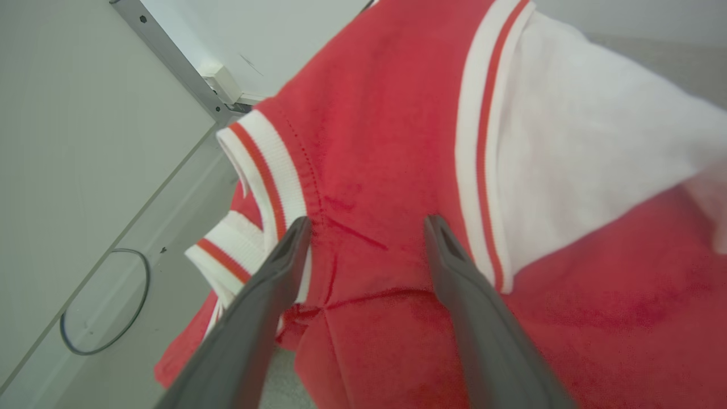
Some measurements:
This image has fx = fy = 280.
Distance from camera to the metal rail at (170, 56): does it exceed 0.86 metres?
no

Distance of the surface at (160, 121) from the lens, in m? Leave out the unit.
0.568

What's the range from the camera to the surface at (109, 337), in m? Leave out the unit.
0.511

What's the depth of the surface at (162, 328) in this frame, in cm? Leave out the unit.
50.1

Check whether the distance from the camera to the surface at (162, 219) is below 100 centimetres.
yes

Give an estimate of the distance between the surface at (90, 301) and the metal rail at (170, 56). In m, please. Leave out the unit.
0.543

